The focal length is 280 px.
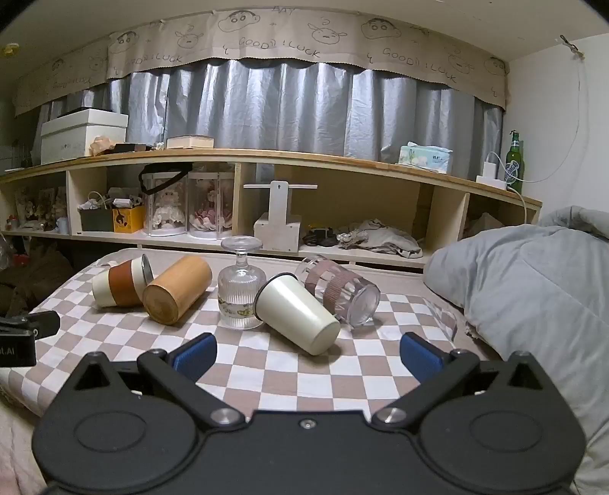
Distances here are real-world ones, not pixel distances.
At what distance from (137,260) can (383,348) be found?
39.7 centimetres

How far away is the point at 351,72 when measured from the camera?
0.91 m

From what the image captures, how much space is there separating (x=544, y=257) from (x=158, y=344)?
2.329 feet

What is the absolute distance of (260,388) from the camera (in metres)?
0.29

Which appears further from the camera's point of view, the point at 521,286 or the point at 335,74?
the point at 335,74

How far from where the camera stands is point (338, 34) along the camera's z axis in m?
0.82

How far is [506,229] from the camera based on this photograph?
1.953 feet

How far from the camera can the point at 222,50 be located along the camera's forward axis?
82.7 cm

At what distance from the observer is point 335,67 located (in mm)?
892

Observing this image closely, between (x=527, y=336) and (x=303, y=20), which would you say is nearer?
(x=527, y=336)

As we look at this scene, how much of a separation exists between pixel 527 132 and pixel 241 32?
1.20m

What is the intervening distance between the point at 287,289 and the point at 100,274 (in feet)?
1.03

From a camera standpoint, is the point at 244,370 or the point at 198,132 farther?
the point at 198,132

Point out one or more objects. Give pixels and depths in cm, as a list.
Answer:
- grey duvet [533,289]: 41.1 cm

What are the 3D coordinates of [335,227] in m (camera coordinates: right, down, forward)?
(0.089, -0.132, 1.030)

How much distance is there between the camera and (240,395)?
0.28 metres

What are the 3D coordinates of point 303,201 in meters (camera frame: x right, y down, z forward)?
(-0.030, -0.221, 1.002)

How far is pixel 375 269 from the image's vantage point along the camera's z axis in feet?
2.58
